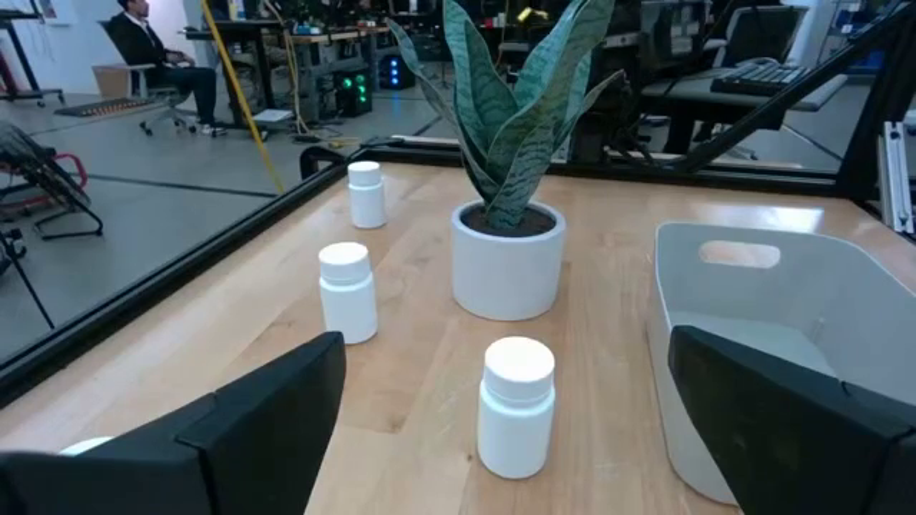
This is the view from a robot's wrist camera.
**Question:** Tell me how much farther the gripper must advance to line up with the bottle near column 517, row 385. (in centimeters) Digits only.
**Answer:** 9.7

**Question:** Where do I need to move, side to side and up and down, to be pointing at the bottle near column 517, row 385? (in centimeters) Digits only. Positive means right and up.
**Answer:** (+1.7, -7.9)

